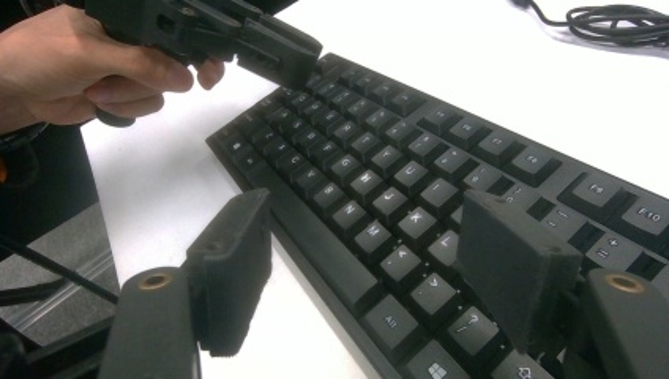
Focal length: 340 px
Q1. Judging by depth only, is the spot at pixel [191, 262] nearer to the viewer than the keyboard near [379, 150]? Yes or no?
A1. yes

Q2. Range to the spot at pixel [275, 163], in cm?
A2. 21.9 centimetres.

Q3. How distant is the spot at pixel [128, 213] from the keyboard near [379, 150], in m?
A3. It's about 0.196 metres.

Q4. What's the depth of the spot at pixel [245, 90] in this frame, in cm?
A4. Estimated at 33.0 centimetres.

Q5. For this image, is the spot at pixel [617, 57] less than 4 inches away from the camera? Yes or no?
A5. no

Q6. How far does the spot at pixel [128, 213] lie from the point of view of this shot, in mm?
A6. About 259 millimetres.

